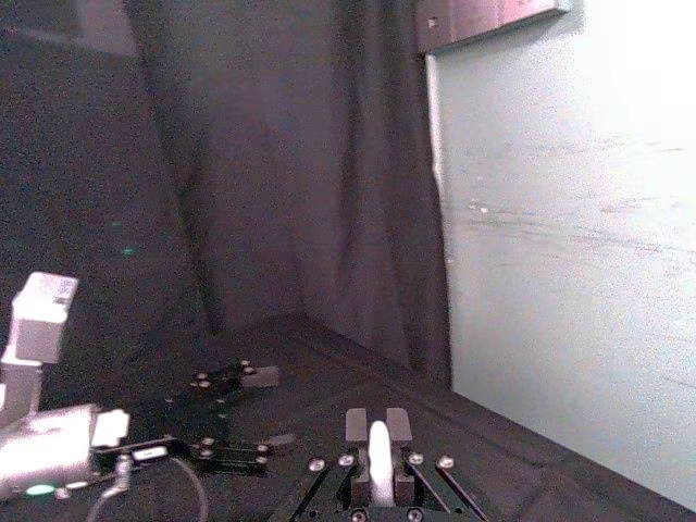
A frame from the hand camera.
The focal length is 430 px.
**Compare the depth of the surface at (600,253) and the surface at (263,376); which is closer to the camera?**
surface at (263,376)

**Compare the depth of the surface at (583,227) and the surface at (333,41); which is closer to the camera?**
surface at (583,227)

**Compare the depth of the surface at (48,397) and the surface at (212,485); which is closer to the camera?**
surface at (212,485)

**Tell me the distance from the viewpoint to the surface at (221,277). Answer in mm.**
826

**Straight-line distance, the surface at (48,397) to the surface at (333,41)? Answer in mm.**
785

